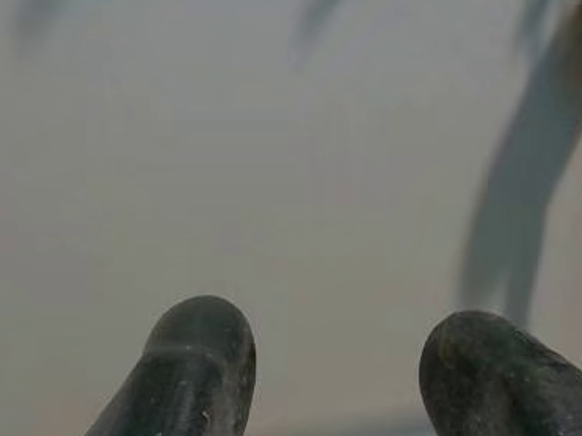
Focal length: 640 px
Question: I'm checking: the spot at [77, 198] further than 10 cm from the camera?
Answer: Yes.

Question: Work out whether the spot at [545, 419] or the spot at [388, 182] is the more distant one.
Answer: The spot at [388, 182].

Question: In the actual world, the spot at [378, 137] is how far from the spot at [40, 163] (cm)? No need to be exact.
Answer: 9 cm.

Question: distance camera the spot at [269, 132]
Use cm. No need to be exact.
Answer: 17 cm.

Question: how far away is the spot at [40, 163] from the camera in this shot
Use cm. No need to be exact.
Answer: 16 cm.

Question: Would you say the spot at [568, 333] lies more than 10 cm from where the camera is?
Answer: Yes.

